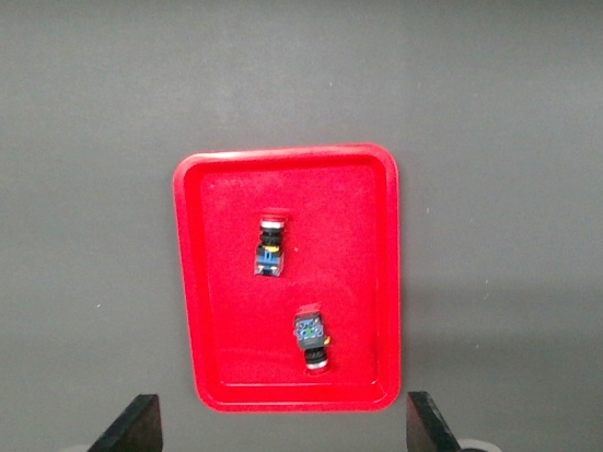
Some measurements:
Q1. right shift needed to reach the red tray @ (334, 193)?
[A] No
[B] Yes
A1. [B] Yes

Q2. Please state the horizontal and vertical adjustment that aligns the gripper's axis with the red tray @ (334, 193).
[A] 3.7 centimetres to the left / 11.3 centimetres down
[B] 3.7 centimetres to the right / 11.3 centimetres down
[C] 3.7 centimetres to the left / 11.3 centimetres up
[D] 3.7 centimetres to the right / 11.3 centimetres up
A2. [D] 3.7 centimetres to the right / 11.3 centimetres up

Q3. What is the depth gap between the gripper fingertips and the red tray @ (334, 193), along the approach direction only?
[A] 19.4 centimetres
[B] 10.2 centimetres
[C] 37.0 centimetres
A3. [C] 37.0 centimetres

